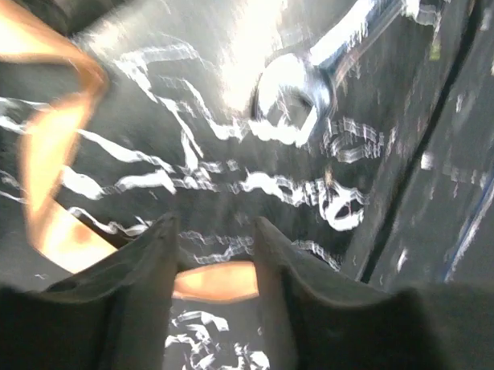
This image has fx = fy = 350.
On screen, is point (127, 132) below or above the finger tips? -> Above.
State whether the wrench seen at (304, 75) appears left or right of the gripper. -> Right.
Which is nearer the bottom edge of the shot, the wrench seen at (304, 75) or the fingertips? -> The fingertips.
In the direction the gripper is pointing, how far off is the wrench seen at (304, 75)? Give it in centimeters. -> 9.6 cm.
